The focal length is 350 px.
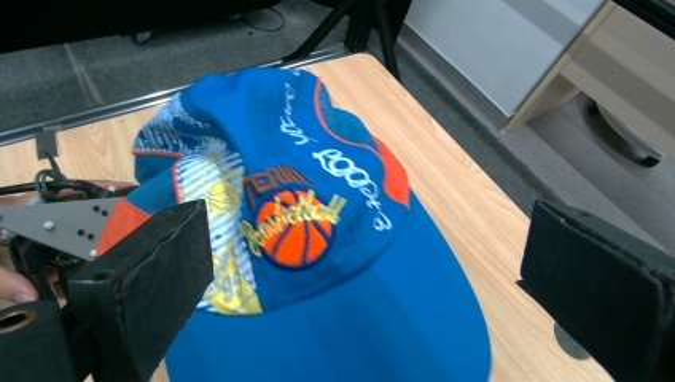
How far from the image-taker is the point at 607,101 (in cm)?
117.9

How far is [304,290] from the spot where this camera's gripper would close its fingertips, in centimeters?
5.2

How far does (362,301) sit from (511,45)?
1.481 m

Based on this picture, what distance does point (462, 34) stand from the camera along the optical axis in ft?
4.802

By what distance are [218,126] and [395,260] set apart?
0.101 m

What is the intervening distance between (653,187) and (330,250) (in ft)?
6.334

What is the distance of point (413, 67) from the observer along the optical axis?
1.662 metres

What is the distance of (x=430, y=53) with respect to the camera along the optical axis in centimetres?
162.8

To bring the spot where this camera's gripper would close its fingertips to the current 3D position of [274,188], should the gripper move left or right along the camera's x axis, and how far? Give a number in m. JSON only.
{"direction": "left", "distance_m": 0.033}

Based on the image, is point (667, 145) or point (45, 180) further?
point (667, 145)

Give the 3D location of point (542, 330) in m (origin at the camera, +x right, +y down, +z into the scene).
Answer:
(0.246, 0.168, 0.412)

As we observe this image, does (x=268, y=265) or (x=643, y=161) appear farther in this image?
(x=643, y=161)

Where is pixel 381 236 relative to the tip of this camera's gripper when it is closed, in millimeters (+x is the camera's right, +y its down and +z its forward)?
(12, 15, 50)

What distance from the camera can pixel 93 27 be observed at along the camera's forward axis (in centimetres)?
119.8

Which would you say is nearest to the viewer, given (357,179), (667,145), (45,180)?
(357,179)

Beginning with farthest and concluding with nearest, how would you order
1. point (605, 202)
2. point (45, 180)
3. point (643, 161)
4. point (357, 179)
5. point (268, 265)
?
point (643, 161)
point (605, 202)
point (45, 180)
point (357, 179)
point (268, 265)

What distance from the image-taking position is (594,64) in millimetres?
1163

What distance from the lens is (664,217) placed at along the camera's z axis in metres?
1.405

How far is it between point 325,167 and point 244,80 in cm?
5.8

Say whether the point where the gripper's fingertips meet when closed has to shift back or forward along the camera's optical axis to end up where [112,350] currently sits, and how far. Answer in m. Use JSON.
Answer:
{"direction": "back", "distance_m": 0.054}

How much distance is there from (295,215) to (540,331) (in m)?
0.408

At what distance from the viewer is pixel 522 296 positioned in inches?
16.97

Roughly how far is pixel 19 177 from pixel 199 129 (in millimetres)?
388

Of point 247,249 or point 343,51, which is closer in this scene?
point 247,249

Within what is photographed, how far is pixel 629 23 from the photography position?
1.044 m

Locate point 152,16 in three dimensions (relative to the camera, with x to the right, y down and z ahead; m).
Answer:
(-0.696, -0.656, 1.294)

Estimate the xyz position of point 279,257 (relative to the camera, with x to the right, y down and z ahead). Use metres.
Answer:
(-0.023, 0.027, 0.140)
